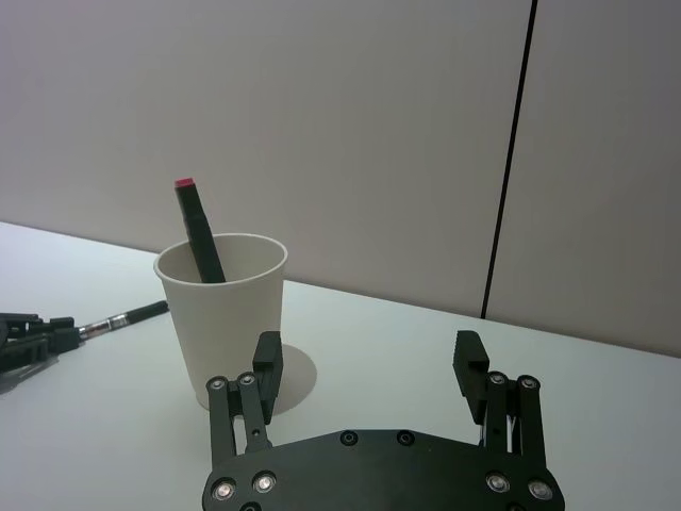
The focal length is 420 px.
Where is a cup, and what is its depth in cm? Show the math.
Location: (220, 319)
Endpoints: (176, 331), (281, 297)
Span in the image = sqrt((281 - 176)^2 + (331 - 297)^2) = 110 px
Real span: about 7.1 cm
Depth = focal length * real span / span in the image = 420 * 7.1 / 110 = 27.1 cm
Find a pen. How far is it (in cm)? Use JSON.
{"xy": [133, 316], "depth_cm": 40.2}
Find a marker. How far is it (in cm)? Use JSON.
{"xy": [199, 234], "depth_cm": 30.0}
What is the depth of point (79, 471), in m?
0.256
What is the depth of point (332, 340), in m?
0.390
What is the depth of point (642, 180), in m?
0.337
